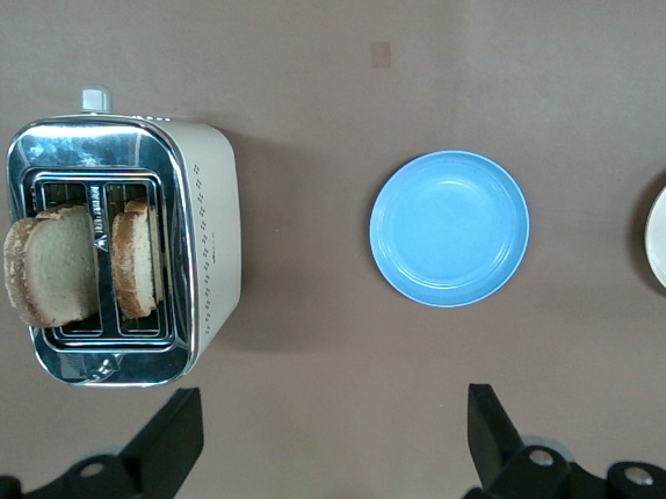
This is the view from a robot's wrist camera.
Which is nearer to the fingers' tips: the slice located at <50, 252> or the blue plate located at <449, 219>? the slice
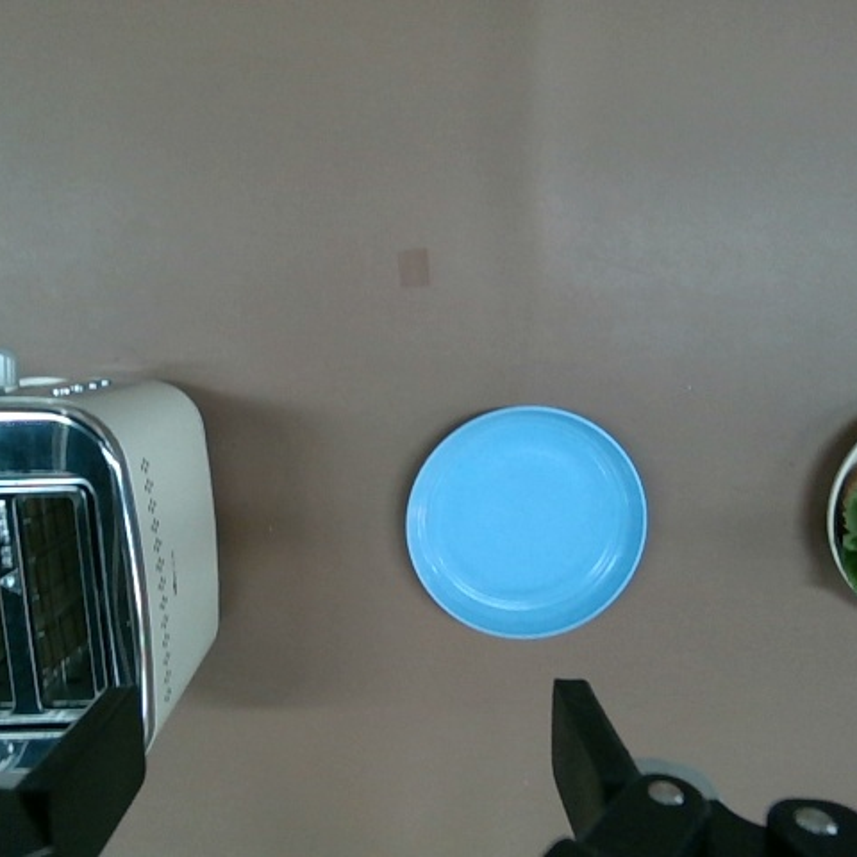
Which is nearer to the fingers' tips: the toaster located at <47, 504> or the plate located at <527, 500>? the toaster
